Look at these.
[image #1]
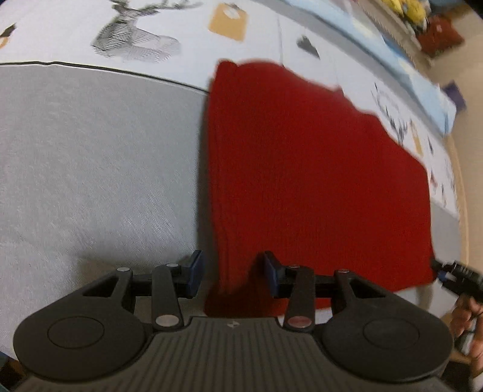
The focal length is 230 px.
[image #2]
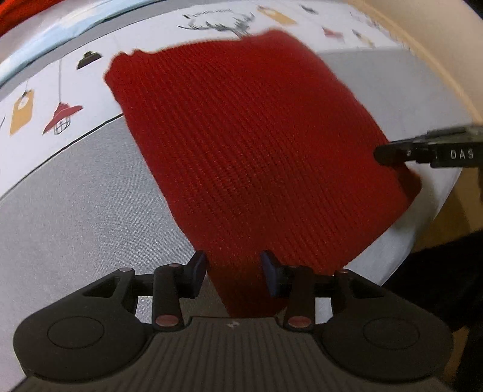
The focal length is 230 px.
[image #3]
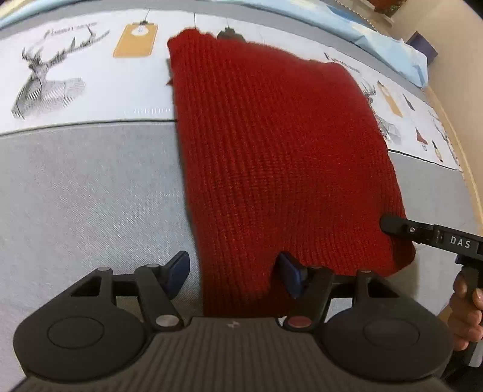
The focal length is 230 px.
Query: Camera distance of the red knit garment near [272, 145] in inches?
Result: 6.5 in
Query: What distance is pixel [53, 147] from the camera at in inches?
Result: 7.1 in
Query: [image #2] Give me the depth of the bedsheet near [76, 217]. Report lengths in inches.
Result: 8.1 in
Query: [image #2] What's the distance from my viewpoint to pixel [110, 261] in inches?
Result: 7.6 in
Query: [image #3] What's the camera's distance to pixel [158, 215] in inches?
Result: 7.8 in
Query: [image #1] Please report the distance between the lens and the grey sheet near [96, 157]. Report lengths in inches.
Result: 6.9 in
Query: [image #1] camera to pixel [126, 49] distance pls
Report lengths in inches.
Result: 8.1 in
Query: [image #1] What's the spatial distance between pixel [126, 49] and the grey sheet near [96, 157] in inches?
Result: 5.9 in
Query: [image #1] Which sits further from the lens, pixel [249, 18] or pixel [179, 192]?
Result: pixel [249, 18]
